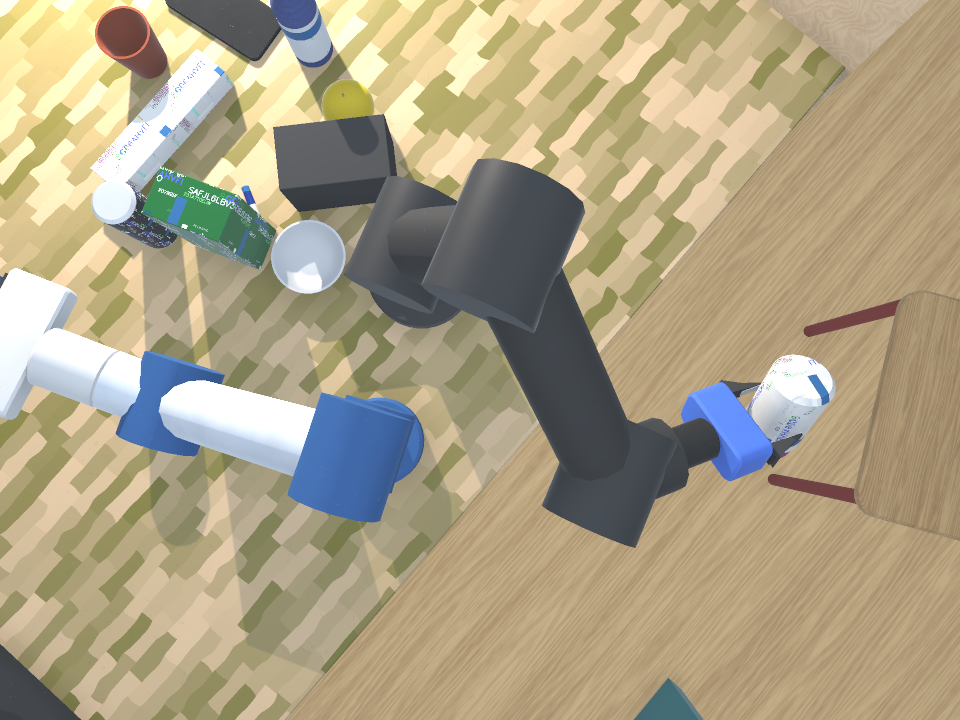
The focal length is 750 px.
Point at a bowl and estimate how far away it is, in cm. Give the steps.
Position in the image: (308, 256)
Edge pixels: (308, 220), (308, 292)
Span in pixels = 292 − 220 = 72 px
Actual span ≈ 9.5 cm
Depth = focal length × actual span ÷ span in pixels = 750 × 9.5 ÷ 72 = 99.0 cm
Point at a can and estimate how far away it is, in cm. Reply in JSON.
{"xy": [127, 215], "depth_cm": 87.9}
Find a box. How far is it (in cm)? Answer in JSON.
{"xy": [164, 122], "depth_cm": 98.2}
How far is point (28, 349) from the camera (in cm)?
78.3
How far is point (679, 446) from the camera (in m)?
0.77
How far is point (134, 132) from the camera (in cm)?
98.1
